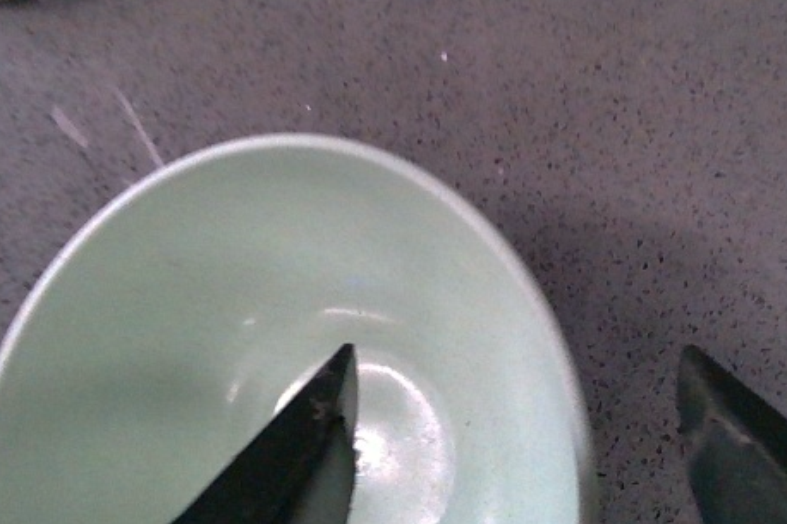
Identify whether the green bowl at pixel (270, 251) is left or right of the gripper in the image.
left
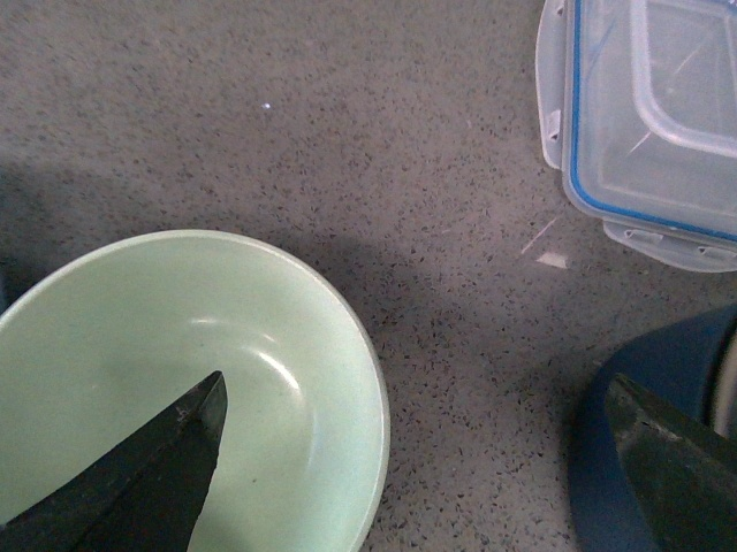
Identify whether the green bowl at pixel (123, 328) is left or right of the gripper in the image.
left
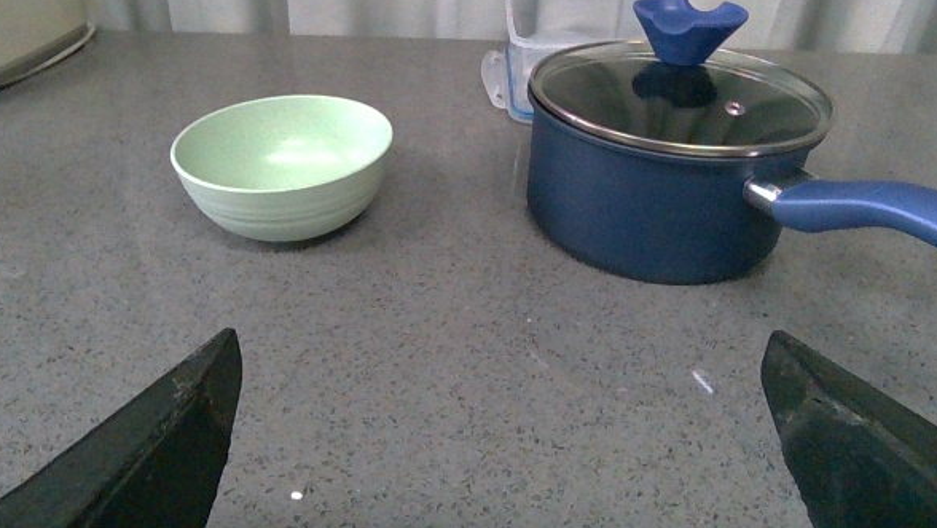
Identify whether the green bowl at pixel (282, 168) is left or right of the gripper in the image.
left
